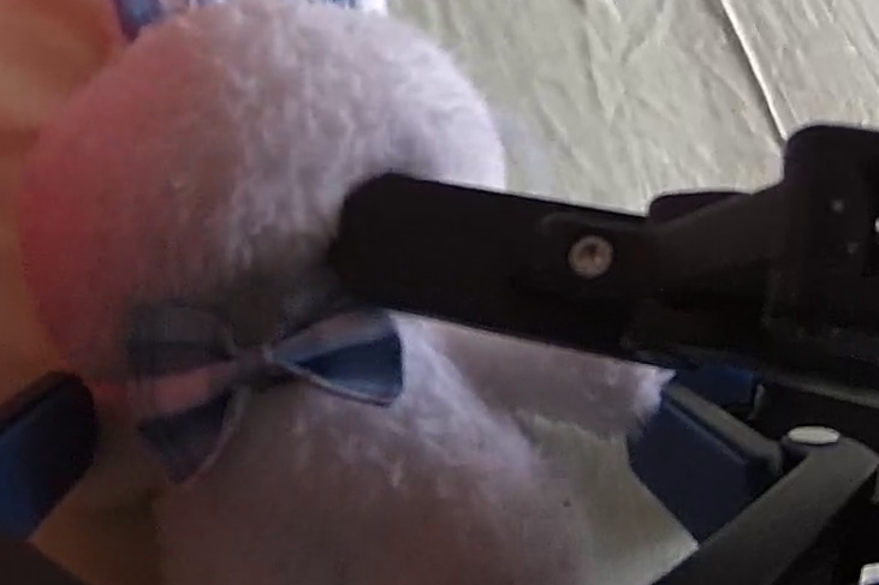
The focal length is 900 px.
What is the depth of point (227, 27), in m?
0.131
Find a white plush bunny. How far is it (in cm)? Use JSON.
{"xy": [343, 460], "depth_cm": 11.5}
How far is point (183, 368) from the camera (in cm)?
11.7
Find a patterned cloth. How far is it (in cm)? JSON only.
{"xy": [196, 378], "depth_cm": 11.7}
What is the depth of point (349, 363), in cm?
11.8
